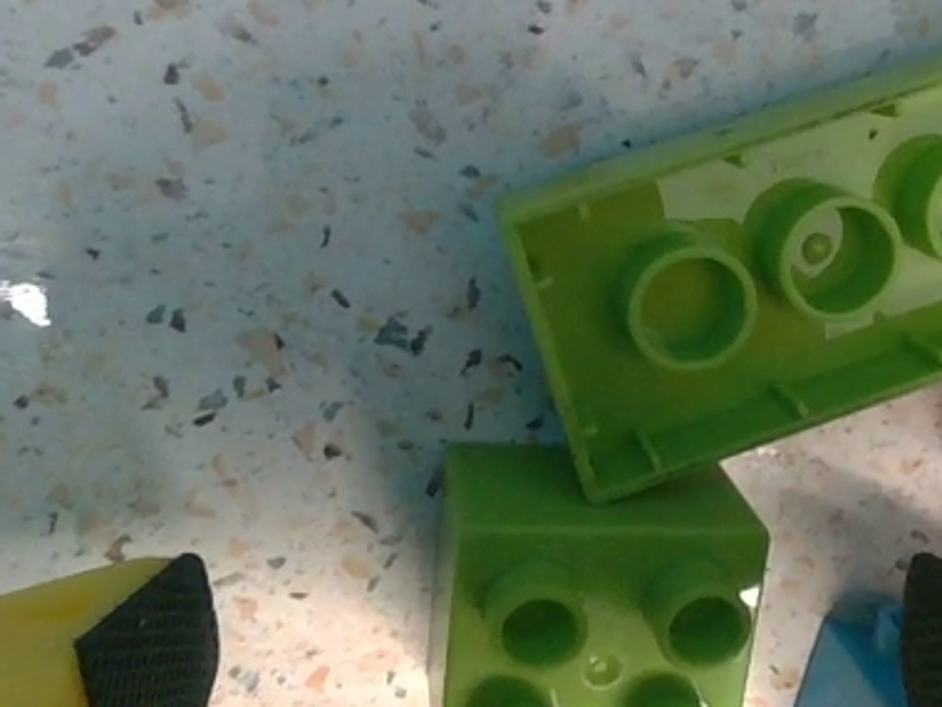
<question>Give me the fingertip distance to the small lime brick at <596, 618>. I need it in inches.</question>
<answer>0.3 inches</answer>
